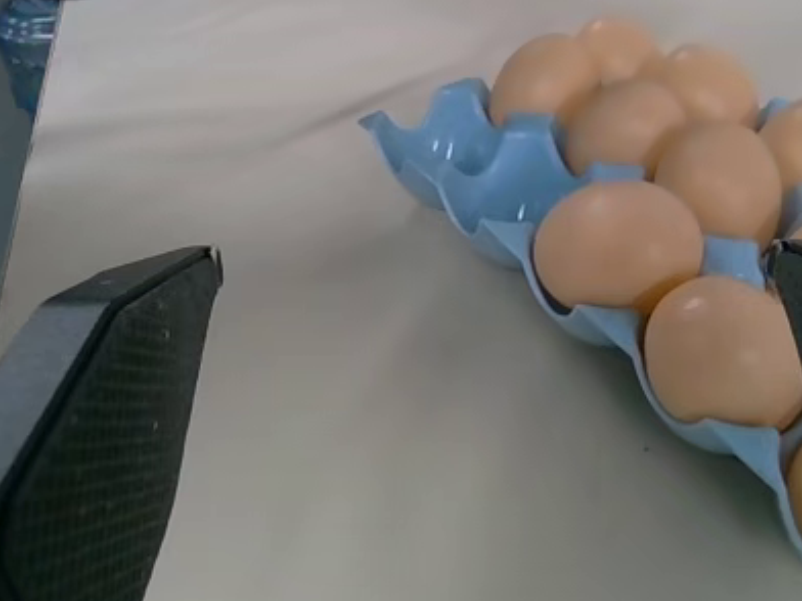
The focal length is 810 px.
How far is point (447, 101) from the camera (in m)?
0.299
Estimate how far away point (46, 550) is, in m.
0.061
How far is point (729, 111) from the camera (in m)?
0.289
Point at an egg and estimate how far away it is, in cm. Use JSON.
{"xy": [618, 246], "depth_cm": 21.5}
